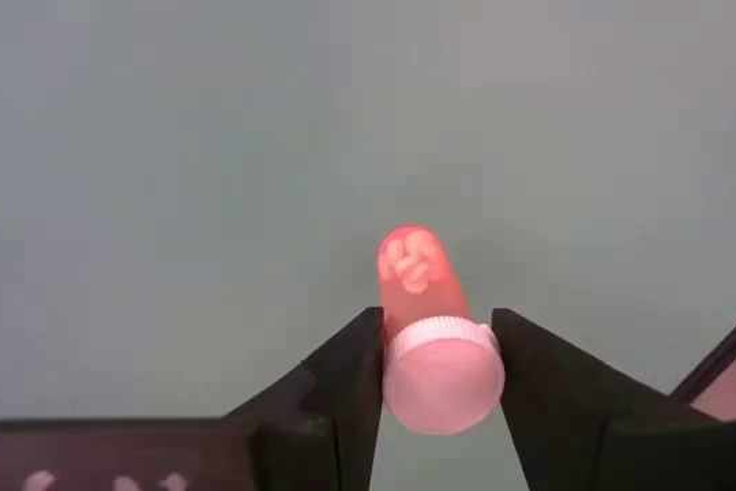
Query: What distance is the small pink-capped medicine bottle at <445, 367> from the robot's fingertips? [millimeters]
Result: 22
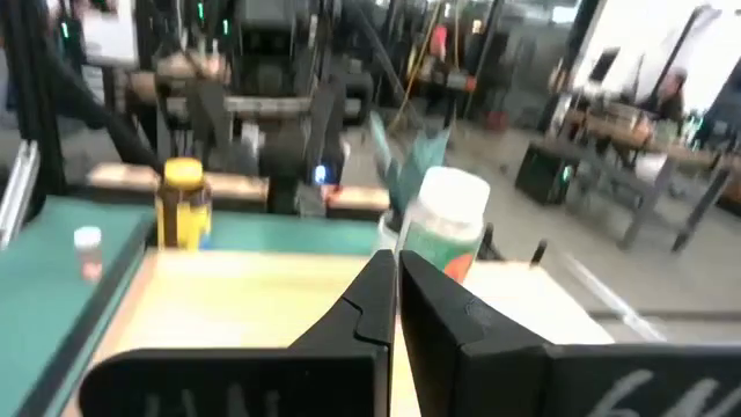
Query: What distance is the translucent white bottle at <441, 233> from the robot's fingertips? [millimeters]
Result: 181
